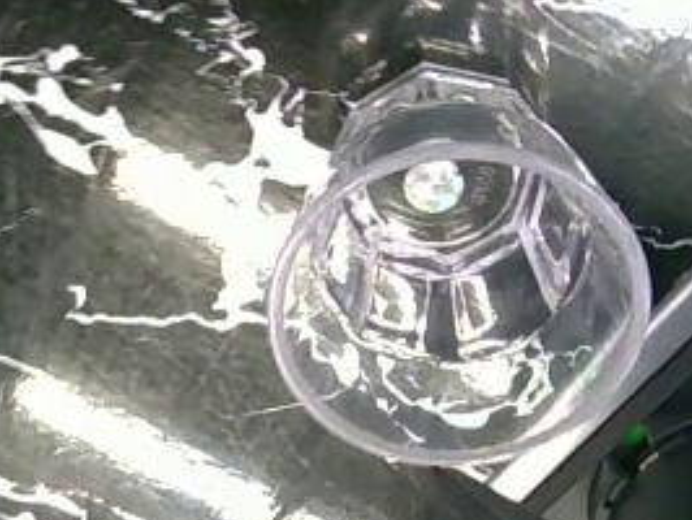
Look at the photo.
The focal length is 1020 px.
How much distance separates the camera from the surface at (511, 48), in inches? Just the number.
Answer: 9.2
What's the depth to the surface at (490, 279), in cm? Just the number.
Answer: 24.6
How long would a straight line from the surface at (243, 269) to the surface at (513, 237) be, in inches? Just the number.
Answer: 2.6
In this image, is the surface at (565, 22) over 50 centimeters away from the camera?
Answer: No.
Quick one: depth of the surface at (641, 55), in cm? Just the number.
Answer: 23.3
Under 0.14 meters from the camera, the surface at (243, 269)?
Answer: No.
